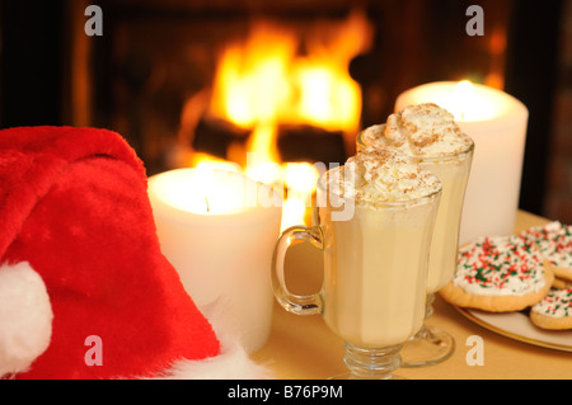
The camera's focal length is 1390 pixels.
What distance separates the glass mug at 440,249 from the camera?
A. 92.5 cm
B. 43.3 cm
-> A.
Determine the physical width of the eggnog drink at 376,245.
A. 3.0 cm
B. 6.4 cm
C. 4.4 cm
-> B.
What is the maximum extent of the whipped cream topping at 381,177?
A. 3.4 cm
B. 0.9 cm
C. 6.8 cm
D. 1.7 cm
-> C.
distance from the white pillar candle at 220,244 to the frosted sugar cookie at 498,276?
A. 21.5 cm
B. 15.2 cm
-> A.
